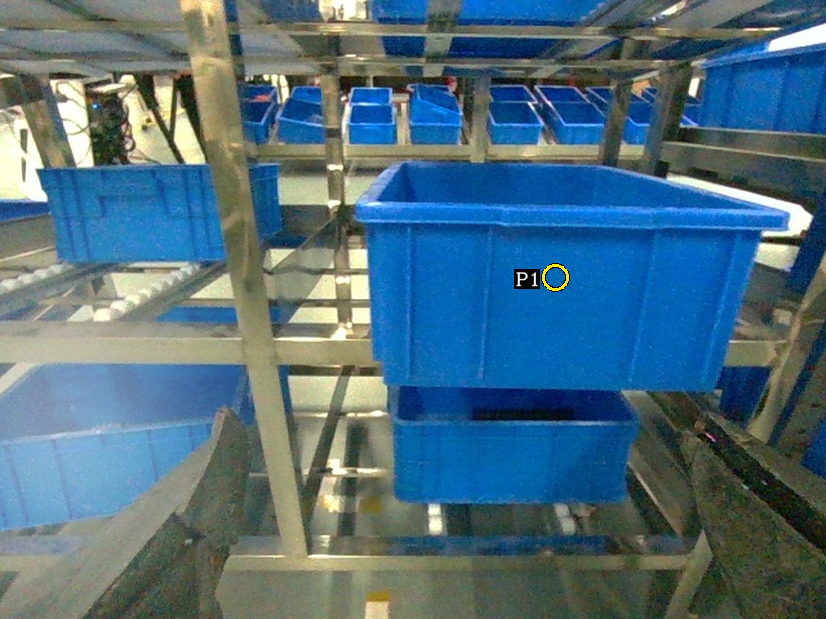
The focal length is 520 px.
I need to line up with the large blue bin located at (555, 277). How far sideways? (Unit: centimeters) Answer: About 10.0 centimeters to the right.
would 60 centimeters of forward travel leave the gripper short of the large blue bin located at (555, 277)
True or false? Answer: false
